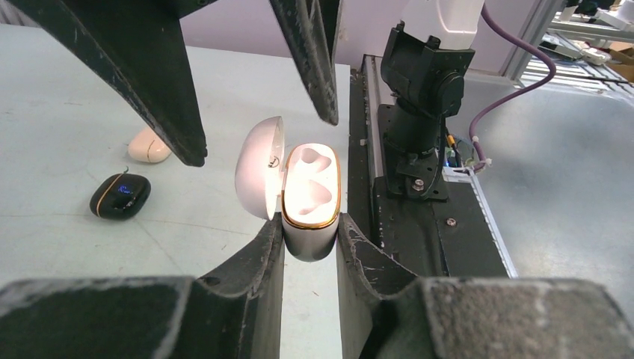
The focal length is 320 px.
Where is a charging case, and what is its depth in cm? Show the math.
Pixel: (302, 181)
Endpoints: (239, 156), (338, 218)
Size in the image = sqrt((338 - 239)**2 + (218 - 156)**2) = 117 px
True size ~ 4.2 cm
Distance = focal length * true size / size in the image = 320 * 4.2 / 117 = 11.5 cm
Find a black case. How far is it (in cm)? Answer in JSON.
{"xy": [117, 201], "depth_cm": 30.0}
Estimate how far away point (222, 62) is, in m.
0.591
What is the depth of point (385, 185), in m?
0.373
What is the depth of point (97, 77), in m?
0.506
